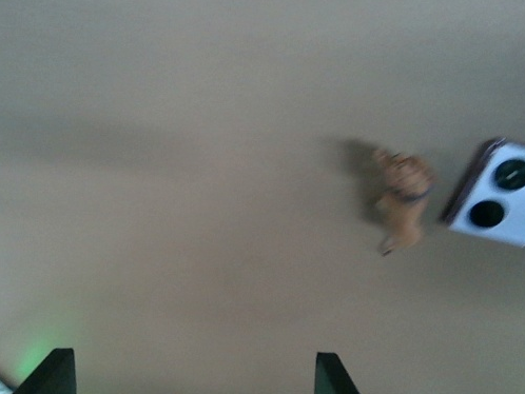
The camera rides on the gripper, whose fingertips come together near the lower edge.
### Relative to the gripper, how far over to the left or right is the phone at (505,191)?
right 25.0 cm

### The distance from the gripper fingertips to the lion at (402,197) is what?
22.0 cm

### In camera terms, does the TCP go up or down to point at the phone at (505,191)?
up

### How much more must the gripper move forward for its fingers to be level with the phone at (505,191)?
18.6 cm

